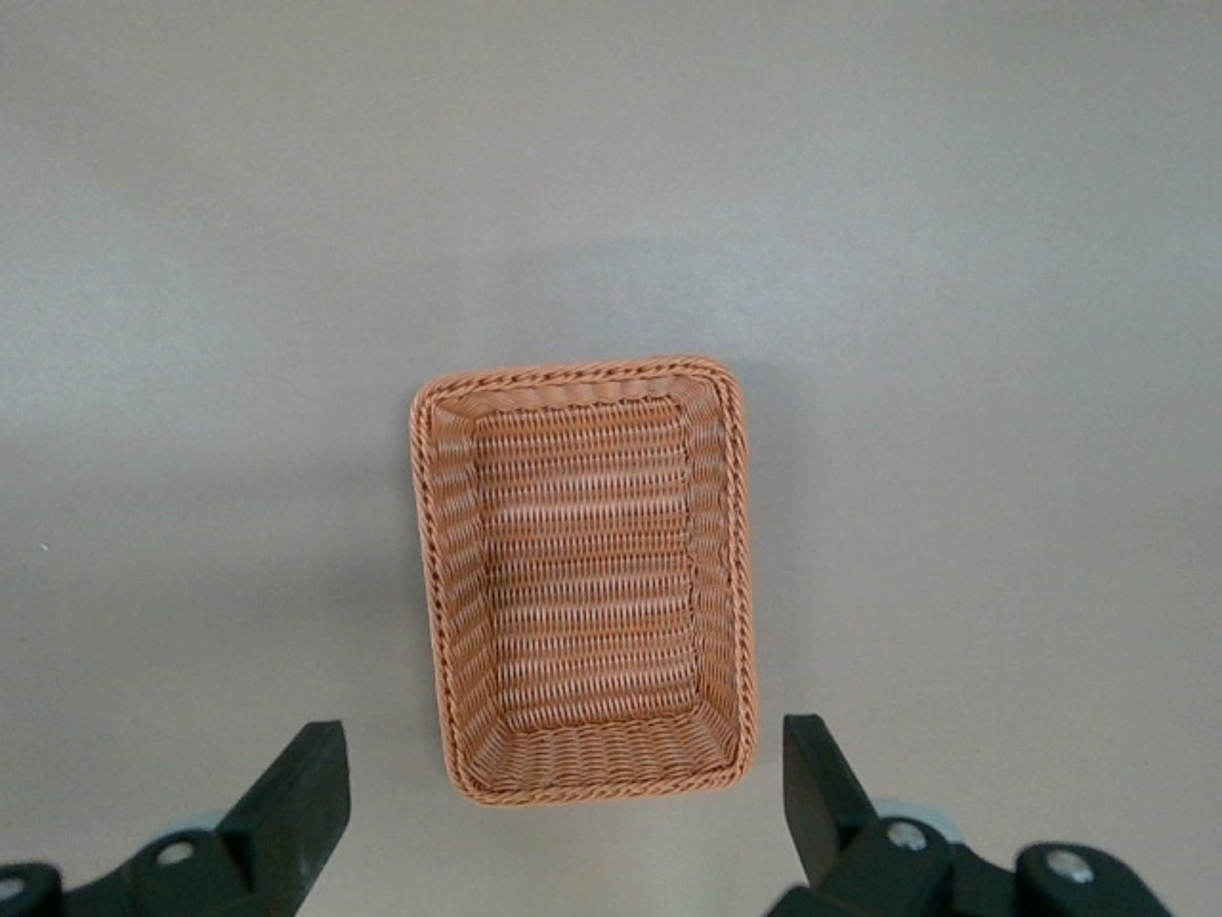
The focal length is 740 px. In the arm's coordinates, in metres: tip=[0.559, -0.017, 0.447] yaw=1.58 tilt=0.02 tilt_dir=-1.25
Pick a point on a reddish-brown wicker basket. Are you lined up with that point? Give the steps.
Reddish-brown wicker basket: pixel (583, 488)
Going straight down, the gripper lands at: (606, 469)
Offset right in the image ≈ -0.019 m
Offset up in the image ≈ -0.016 m
Image right, in the arm's axes = (cos(yaw), sin(yaw)) = (cos(1.58), sin(1.58)) = (-0.009, 1.000)
Image up, in the arm's axes = (-sin(yaw), cos(yaw)) = (-1.000, -0.009)
Move = offset right × image right + offset up × image up = -0.019 × (-0.009, 1.000) + (-0.016) × (-1.000, -0.009) = (0.016, -0.019) m
Target = tip + move = (0.559, -0.017) + (0.016, -0.019) = (0.575, -0.036) m
Distance to move = √(0.016² + (-0.019)²) = 0.025 m
Lined up (within 0.02 m)? 0.025 ≥ 0.02, so no
